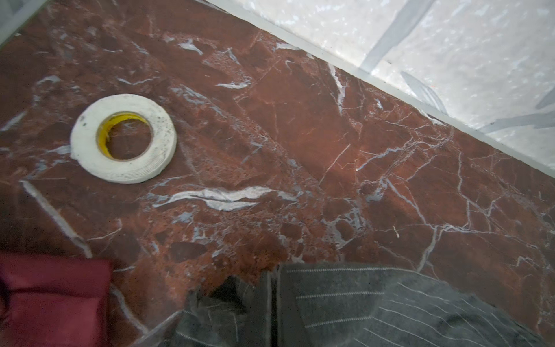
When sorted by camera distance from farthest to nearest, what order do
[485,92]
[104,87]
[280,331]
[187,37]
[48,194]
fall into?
[485,92] > [187,37] > [104,87] > [48,194] > [280,331]

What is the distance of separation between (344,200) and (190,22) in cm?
24.6

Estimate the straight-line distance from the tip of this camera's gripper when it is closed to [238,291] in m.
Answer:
0.08

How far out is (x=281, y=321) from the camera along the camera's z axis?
6.5 cm

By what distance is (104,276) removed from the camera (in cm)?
13.3

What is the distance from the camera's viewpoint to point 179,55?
0.659ft

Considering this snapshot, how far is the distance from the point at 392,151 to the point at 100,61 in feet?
1.03

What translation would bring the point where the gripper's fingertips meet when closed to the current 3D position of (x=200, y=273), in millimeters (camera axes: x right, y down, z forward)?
(-60, 24, 62)

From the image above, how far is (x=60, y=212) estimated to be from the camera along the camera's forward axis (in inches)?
5.78

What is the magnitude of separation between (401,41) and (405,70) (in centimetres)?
4.0

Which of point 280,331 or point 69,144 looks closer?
point 280,331

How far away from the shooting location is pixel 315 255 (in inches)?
7.07

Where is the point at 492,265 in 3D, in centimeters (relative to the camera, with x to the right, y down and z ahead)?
(24.4, 9.7, 21.9)

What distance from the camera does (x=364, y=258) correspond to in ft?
0.62

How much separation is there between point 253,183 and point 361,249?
0.12 m

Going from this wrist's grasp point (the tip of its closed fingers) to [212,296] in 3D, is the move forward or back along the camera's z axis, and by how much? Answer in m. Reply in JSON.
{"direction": "forward", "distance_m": 0.060}

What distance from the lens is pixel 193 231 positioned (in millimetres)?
163

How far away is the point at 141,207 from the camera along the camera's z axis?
15.9cm

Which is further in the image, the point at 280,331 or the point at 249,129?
the point at 249,129

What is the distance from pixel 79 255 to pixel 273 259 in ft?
0.48

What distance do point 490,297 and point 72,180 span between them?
16.20 inches

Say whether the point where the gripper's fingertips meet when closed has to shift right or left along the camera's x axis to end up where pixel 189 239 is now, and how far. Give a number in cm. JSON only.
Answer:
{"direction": "left", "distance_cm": 7.1}

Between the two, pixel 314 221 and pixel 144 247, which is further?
pixel 314 221

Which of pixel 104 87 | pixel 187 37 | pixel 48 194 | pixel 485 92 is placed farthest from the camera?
pixel 485 92

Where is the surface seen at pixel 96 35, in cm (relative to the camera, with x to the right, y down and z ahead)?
(-17.4, -12.4, 18.7)

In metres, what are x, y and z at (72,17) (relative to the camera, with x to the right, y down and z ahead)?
(-0.196, -0.140, 0.187)

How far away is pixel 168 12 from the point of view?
0.21m
